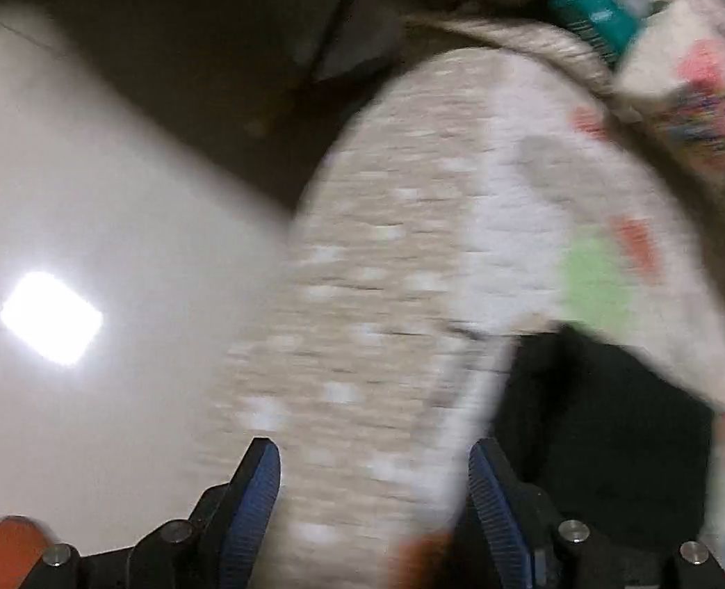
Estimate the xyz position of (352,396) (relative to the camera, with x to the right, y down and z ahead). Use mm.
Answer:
(-4, 44, 183)

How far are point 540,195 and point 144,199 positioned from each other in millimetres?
472

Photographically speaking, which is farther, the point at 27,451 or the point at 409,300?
the point at 27,451

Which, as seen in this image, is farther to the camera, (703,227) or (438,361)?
(703,227)

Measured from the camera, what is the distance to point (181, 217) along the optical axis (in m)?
0.521

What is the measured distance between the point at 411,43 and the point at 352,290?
0.309 m

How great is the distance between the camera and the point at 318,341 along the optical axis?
198 millimetres

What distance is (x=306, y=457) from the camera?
169 millimetres

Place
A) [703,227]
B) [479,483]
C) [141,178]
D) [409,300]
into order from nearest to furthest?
[479,483], [409,300], [703,227], [141,178]

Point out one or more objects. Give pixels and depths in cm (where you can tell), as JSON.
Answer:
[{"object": "shiny floor", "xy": [29, 256], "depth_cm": 40.8}, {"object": "pants", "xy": [599, 458]}]

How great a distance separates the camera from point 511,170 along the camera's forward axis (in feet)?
0.885

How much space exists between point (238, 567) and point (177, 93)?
672mm

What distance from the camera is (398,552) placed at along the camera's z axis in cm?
15.2

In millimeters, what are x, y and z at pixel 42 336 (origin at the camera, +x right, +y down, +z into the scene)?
(-374, 39, 397)

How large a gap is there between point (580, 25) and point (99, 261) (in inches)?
24.21

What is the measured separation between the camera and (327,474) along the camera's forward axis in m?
0.165

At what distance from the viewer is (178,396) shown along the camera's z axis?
46.2cm

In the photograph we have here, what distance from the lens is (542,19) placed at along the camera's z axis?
0.368 meters
